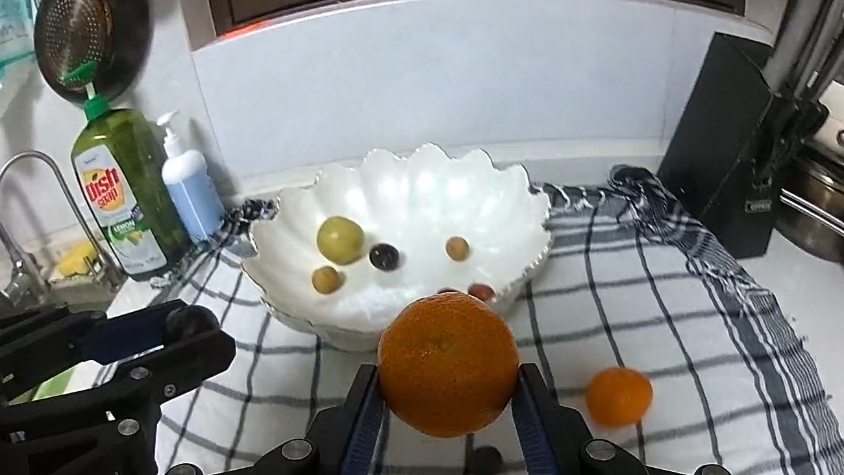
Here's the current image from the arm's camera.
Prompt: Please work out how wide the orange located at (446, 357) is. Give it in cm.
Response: 4.1 cm

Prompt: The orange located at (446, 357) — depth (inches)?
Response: 4.2 in

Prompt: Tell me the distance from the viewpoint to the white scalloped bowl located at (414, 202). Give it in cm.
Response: 45.5 cm

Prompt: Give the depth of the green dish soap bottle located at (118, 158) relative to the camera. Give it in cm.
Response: 32.5 cm

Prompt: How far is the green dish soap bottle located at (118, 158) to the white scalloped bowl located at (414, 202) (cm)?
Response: 36.1 cm

